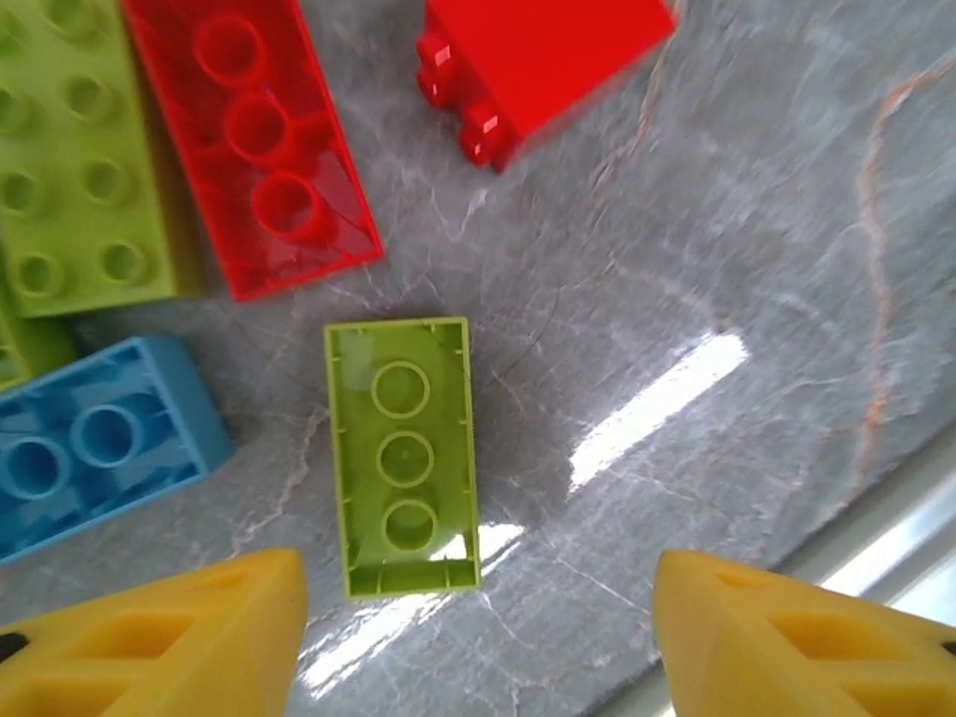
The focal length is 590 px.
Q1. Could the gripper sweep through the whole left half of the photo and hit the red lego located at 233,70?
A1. yes

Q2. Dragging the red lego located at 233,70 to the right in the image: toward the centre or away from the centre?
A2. toward the centre

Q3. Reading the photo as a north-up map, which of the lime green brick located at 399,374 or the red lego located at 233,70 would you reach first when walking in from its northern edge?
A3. the red lego

